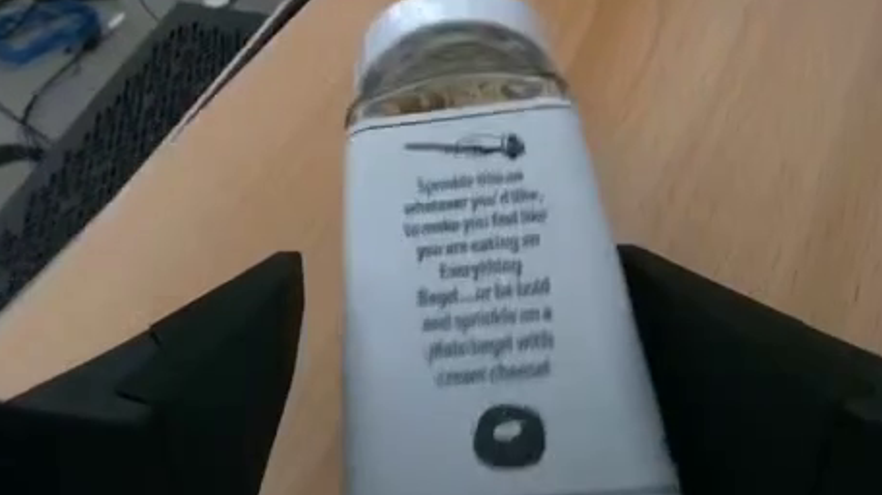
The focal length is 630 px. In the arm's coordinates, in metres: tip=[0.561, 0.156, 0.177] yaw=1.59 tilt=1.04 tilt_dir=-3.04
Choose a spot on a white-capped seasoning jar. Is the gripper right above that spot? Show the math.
White-capped seasoning jar: pixel (482, 271)
Going straight down, the gripper lands at: (463, 279)
Offset right in the image ≈ 0.003 m
Offset up in the image ≈ -0.008 m
Image right, in the arm's axes = (cos(yaw), sin(yaw)) = (cos(1.59), sin(1.59)) = (-0.019, 1.000)
Image up, in the arm's axes = (-sin(yaw), cos(yaw)) = (-1.000, -0.019)
Move = offset right * image right + offset up * image up = 0.003 * (-0.019, 1.000) + (-0.008) * (-1.000, -0.019) = (0.008, 0.003) m
Goal = tip + move = (0.561, 0.156) + (0.008, 0.003) = (0.569, 0.159) m
Length of the move = sqrt(0.008^2 + 0.003^2) = 0.009 m
Lined up (within 0.02 m)? 0.009 < 0.02, so yes
